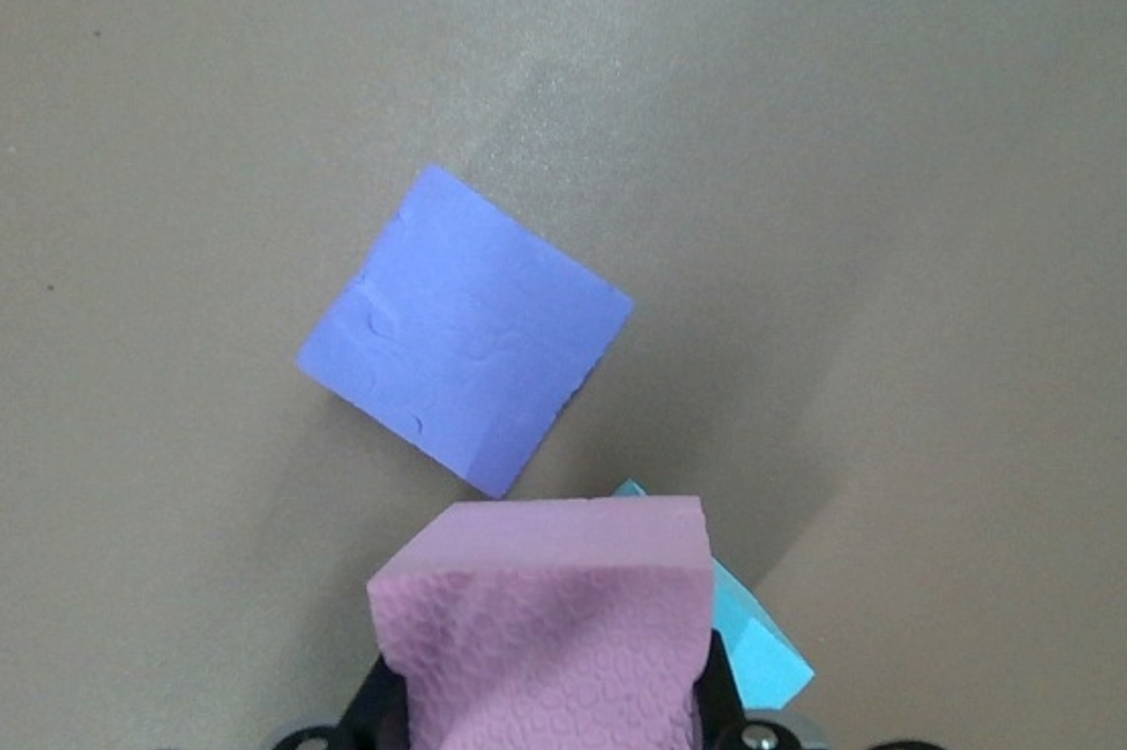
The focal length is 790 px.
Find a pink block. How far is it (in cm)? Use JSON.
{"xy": [543, 624], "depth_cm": 13.6}
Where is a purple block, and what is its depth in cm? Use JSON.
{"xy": [469, 329], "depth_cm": 18.8}
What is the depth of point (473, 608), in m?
0.136
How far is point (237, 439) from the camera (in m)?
0.240
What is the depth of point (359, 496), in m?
0.246
